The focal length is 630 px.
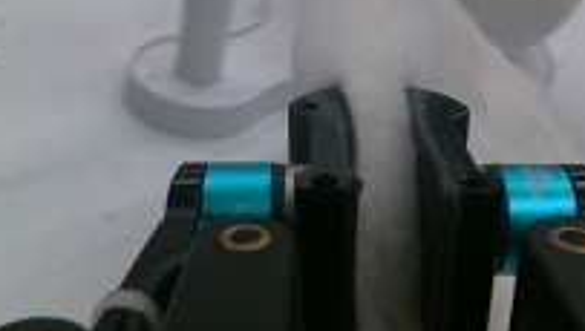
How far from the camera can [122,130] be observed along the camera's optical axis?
252 millimetres

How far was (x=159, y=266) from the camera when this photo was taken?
82 millimetres

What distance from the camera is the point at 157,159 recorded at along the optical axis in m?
0.243

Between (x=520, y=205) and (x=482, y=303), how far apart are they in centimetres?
1.5

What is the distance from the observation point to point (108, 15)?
317 millimetres

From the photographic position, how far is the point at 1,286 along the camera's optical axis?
0.189 meters

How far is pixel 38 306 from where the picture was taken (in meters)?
0.186

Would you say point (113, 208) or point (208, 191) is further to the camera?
point (113, 208)

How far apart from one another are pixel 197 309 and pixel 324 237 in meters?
0.028

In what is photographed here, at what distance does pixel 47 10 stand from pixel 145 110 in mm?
95

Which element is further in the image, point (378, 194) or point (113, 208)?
point (113, 208)

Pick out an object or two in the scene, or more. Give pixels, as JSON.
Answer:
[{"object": "plush", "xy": [381, 82]}]

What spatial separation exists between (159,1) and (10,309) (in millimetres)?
203

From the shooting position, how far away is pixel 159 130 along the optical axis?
25.7 centimetres

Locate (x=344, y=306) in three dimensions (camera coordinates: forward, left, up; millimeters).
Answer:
(90, -7, -20)

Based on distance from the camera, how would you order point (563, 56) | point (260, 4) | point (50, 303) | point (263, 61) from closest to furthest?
point (50, 303), point (263, 61), point (260, 4), point (563, 56)

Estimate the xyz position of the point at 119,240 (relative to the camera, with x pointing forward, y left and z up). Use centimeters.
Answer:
(21.0, 5.7, -2.4)

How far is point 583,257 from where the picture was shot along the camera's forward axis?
7.0 cm
